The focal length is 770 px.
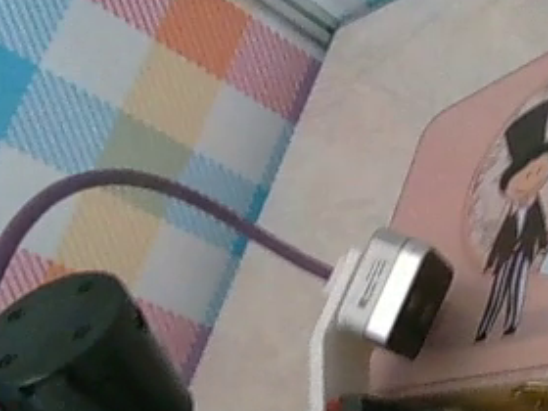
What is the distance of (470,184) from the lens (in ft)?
1.118

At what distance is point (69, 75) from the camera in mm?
834

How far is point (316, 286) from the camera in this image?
0.644m

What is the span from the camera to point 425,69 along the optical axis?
0.657 m

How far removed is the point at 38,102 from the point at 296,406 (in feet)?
1.401

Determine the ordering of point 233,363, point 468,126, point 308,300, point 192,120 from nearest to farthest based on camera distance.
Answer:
point 468,126, point 308,300, point 233,363, point 192,120

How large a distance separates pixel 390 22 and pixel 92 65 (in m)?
0.311

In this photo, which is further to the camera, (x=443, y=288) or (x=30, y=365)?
(x=443, y=288)

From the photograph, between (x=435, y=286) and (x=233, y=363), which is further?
(x=233, y=363)

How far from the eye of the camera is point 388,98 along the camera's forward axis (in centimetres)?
69.1

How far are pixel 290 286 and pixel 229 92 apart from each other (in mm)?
307

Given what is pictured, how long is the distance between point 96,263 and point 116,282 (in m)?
0.565

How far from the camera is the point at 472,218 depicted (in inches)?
12.81

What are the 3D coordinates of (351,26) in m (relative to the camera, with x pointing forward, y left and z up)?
(0.850, -0.085, 0.190)

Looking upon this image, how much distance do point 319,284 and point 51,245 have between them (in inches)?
12.32

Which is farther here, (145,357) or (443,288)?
(443,288)

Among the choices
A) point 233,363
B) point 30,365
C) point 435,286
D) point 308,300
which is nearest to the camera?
point 30,365

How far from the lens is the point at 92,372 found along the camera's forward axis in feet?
0.841

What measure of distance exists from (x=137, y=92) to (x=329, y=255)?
328mm

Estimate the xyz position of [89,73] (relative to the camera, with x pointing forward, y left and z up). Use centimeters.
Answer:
(84.3, 18.7, 13.3)

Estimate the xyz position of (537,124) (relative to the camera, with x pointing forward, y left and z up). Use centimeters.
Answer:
(32.0, -11.1, 3.4)

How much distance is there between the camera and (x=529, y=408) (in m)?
0.263

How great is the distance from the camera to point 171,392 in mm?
281
